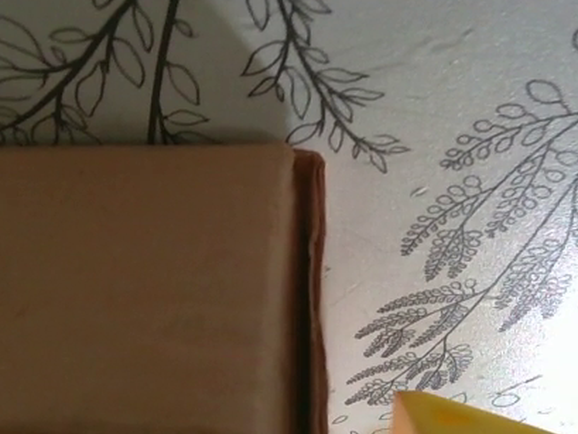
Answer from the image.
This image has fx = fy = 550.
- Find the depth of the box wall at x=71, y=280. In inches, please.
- The z-distance from the camera to the box wall at x=71, y=280 is 2.6 in.
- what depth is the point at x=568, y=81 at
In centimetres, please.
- The estimated depth of the point at x=568, y=81 from the camera is 6.1 cm.
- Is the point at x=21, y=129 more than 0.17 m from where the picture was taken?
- no
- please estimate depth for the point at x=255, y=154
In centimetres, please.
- The point at x=255, y=154 lies at roughly 7.0 cm from the camera.
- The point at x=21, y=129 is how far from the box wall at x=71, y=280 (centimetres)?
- The distance of the box wall at x=71, y=280 from the point at x=21, y=129 is about 2.1 cm.
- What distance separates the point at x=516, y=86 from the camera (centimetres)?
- The point at x=516, y=86 has a depth from the camera of 6.2 cm.
